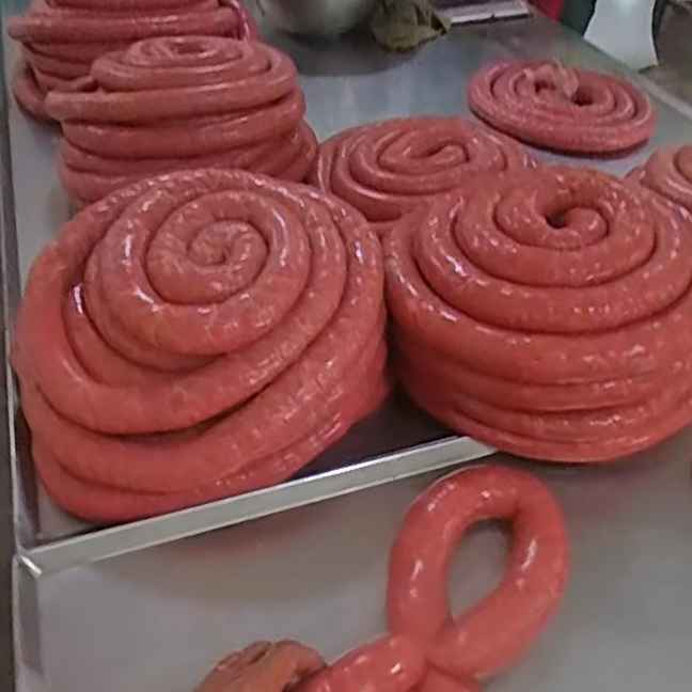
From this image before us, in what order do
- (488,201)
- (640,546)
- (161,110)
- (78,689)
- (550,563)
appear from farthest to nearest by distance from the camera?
(161,110), (488,201), (640,546), (550,563), (78,689)

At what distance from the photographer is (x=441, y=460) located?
0.649m

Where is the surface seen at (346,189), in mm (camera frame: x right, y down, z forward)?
(1, -193, 906)

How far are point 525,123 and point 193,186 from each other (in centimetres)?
61.7

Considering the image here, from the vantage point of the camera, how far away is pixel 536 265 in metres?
0.607

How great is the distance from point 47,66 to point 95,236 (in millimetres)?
610

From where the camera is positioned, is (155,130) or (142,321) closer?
(142,321)

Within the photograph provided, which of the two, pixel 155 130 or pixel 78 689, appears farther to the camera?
pixel 155 130

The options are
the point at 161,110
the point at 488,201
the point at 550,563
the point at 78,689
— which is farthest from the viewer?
the point at 161,110

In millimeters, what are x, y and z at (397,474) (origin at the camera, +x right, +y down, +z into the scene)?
(45, 112, 639)

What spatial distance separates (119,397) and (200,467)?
0.092m

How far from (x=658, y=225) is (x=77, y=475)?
0.538 meters

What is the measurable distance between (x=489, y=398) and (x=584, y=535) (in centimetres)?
13.5

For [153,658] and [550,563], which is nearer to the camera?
[153,658]

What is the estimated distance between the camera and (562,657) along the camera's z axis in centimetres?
53.4

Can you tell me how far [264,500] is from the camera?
598 mm

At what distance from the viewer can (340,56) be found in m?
1.350

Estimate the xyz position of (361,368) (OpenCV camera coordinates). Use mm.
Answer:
(13, 19, 616)

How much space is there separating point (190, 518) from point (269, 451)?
0.274 feet

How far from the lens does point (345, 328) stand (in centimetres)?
60.2

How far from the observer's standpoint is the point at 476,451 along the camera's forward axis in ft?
2.142

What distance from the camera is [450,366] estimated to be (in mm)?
628

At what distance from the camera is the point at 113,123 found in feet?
2.868
